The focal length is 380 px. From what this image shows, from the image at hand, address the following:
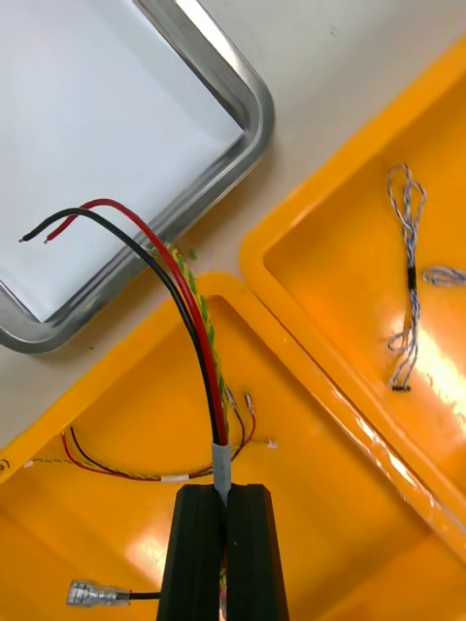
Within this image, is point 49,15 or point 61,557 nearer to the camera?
point 49,15

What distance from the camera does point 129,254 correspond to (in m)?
0.283

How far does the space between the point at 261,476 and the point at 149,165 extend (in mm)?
271

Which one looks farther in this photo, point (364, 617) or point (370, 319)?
point (364, 617)

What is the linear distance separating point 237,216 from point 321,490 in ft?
0.808

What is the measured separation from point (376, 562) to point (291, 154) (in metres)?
0.369

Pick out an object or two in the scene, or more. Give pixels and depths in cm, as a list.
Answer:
- metal tray (250, 112): 26.2 cm

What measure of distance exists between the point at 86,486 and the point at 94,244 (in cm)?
20.6

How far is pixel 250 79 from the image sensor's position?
0.811ft

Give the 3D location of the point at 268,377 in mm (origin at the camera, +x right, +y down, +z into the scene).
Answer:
(36, 56, 315)

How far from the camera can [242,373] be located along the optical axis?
313mm

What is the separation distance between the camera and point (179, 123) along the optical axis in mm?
278

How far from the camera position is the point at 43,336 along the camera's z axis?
279 mm

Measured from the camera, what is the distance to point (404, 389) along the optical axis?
312 mm

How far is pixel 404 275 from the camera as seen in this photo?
0.996 feet

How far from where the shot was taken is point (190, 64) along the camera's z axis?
10.61 inches

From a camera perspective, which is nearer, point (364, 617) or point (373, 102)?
point (373, 102)

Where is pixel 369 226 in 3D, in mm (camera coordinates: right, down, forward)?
(112, -65, 296)
